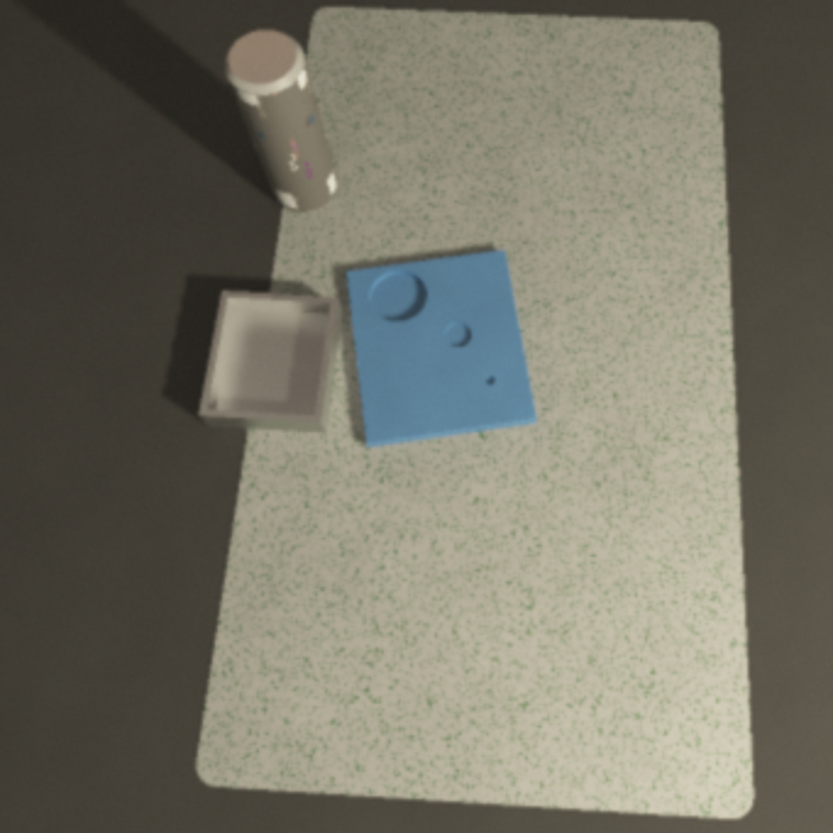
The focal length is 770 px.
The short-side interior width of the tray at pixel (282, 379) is 7.8 cm.
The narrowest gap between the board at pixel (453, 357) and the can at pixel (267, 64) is 6.5 cm.
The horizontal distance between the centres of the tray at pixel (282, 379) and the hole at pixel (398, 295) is 10.7 cm.
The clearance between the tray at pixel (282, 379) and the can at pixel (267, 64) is 8.5 cm.
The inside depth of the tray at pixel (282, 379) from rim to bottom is 1.6 cm.
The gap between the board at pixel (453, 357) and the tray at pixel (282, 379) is 0.7 cm.
